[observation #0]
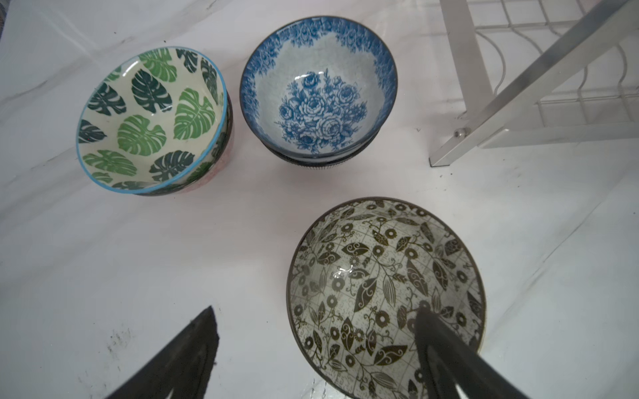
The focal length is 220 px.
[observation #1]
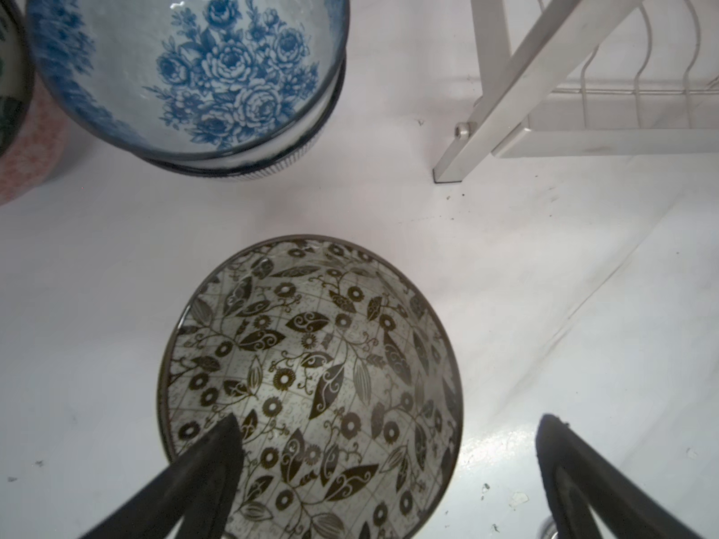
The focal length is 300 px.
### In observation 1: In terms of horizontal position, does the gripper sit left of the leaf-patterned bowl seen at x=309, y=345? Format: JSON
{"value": false}

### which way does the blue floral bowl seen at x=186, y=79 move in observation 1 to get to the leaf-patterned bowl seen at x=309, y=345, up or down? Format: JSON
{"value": "down"}

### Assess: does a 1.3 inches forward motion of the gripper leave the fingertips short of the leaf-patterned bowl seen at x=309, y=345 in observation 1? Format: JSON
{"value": true}

